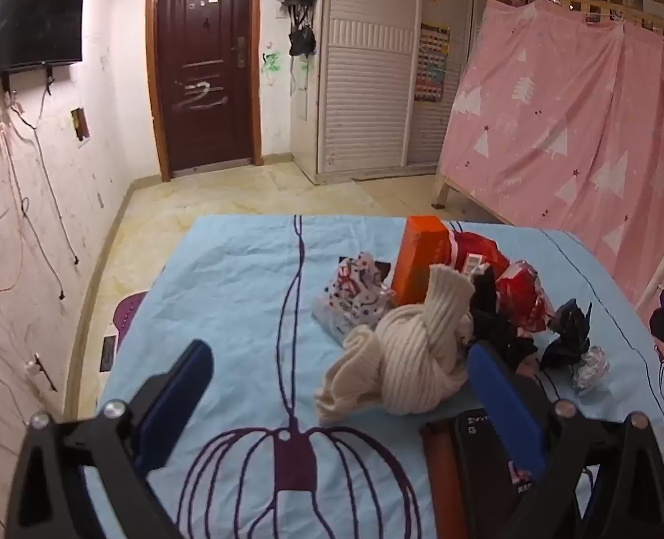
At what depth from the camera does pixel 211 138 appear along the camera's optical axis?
7.564ft

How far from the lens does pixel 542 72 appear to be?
1.079 meters

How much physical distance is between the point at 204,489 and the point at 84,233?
1641 mm

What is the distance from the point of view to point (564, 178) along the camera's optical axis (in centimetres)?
114.6

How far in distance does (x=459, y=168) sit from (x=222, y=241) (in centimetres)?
178.0

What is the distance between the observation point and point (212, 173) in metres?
2.413

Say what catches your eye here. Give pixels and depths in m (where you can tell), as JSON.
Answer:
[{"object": "orange box", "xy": [419, 261], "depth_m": 0.222}, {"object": "blue cloth-covered table", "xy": [235, 285], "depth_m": 0.285}, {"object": "knotted cream knit cloth", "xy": [401, 362], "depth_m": 0.168}, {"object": "pink curtain", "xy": [611, 135]}, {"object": "patterned packet", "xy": [353, 296], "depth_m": 0.233}]

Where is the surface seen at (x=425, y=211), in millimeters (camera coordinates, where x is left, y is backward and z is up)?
(-640, -2024, 398)

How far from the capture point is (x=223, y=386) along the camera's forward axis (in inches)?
7.85

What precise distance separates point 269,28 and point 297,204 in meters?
1.482

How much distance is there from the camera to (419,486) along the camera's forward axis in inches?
5.86

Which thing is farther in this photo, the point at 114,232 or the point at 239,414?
the point at 114,232

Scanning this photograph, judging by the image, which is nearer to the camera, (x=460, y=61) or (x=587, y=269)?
(x=587, y=269)

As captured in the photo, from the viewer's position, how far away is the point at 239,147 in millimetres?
2448

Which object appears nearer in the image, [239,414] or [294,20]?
[239,414]

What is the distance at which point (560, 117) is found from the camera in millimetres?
1082

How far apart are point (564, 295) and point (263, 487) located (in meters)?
0.359

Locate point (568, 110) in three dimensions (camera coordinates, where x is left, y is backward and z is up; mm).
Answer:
(-1148, -1025, 771)
